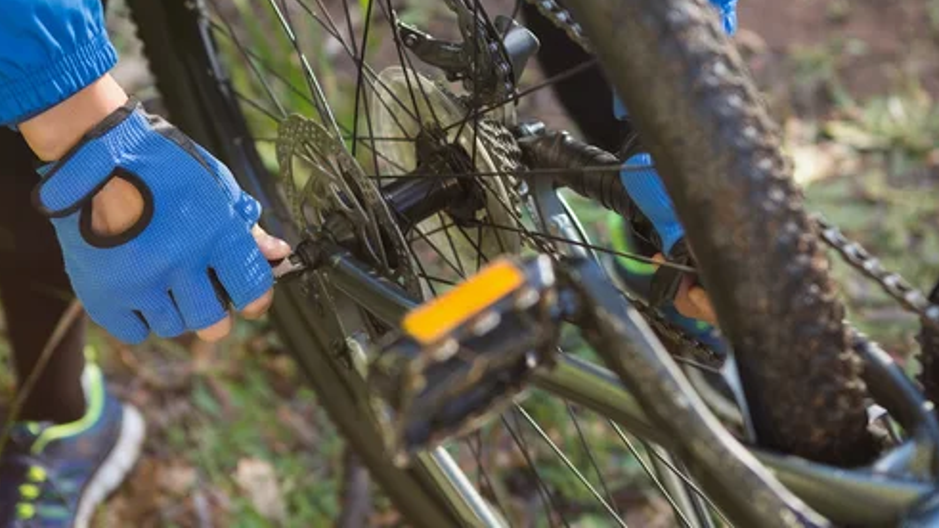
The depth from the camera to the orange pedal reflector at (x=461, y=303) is 80.2 cm.
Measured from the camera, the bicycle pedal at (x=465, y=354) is 80.6 cm away.
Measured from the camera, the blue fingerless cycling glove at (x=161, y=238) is 104.0 cm away.
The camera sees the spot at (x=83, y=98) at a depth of 103.0 cm.
